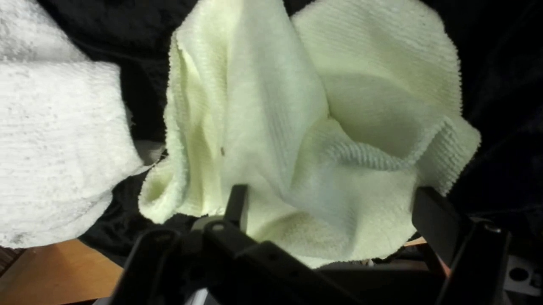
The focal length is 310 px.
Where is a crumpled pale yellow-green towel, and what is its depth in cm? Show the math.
Location: (276, 101)
Endpoints: (166, 133), (479, 133)
Size in pixels = 479 − 166 = 313 px
Real size ≈ 14.7 cm
Depth = focal length × real size / size in pixels = 310 × 14.7 / 313 = 14.6 cm
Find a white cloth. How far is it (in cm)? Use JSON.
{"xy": [64, 140], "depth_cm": 18.0}
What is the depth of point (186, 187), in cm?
15.2
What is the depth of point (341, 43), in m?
0.158
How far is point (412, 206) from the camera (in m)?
0.160
